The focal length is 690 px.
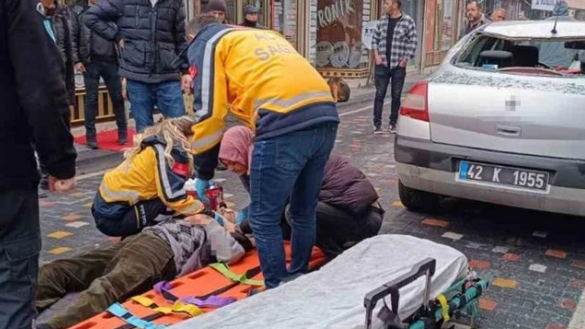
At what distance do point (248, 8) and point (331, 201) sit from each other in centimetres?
686

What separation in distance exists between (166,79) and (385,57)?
408 cm

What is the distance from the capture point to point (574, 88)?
4428 mm

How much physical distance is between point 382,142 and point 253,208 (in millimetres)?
6017

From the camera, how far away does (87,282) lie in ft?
13.0

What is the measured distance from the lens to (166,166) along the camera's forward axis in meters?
4.04

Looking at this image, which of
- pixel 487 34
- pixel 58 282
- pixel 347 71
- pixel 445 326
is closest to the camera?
pixel 445 326

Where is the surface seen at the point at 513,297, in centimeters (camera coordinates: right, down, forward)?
(131, 79, 400)

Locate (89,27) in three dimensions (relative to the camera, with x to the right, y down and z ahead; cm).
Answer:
(-214, -145, 737)

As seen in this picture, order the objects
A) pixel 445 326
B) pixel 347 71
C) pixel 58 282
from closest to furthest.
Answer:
pixel 445 326
pixel 58 282
pixel 347 71

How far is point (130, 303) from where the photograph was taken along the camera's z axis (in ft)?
11.5

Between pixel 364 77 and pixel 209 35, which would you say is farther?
pixel 364 77

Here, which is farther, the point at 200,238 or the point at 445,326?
the point at 200,238

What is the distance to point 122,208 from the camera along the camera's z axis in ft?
13.7

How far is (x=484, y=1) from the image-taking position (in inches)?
1122

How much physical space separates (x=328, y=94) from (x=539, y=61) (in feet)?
9.54

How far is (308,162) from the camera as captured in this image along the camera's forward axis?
357cm

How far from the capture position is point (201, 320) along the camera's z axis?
106 inches

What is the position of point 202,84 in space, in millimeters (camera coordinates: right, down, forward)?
(-442, -394, 3432)

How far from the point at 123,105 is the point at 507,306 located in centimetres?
601

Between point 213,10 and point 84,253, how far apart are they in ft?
6.65

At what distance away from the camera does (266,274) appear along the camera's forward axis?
3611 millimetres

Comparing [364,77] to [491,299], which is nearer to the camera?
[491,299]
